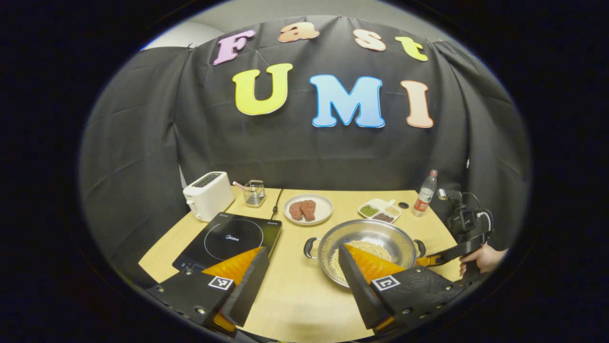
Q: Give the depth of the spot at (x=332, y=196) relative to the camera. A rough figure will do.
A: approx. 30 inches
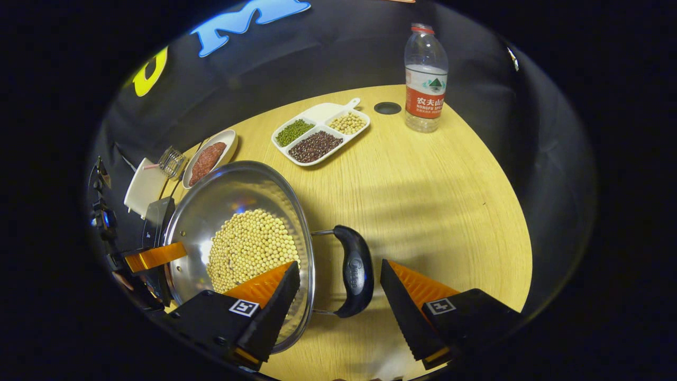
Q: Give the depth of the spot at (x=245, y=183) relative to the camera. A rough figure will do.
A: approx. 8 inches
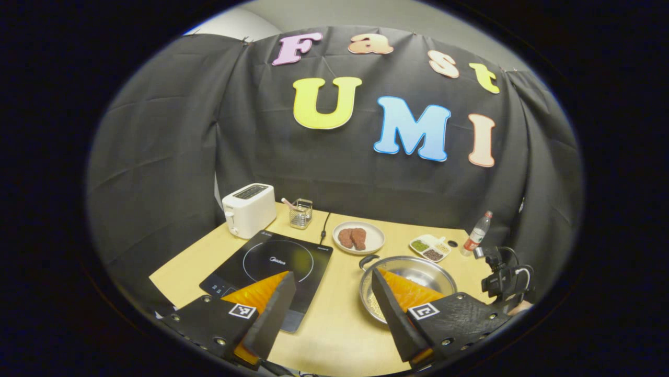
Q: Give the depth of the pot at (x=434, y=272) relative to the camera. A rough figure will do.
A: approx. 15 inches
